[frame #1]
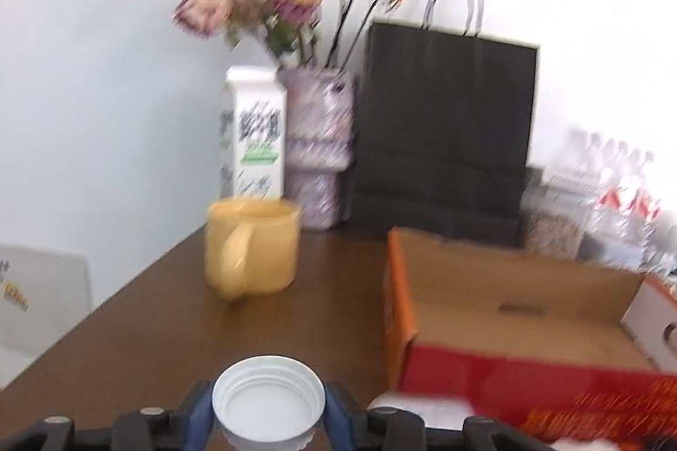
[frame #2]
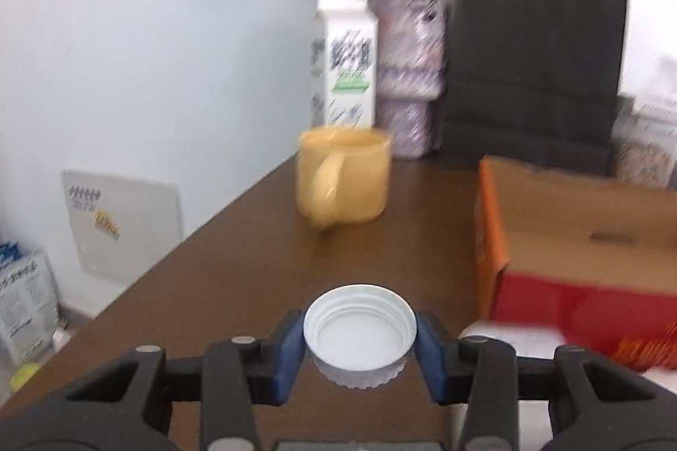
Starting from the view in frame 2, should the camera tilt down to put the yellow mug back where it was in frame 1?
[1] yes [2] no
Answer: [2]
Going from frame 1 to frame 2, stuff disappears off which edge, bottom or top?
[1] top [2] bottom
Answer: [1]
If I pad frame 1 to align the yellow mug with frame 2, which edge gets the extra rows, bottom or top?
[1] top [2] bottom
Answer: [2]
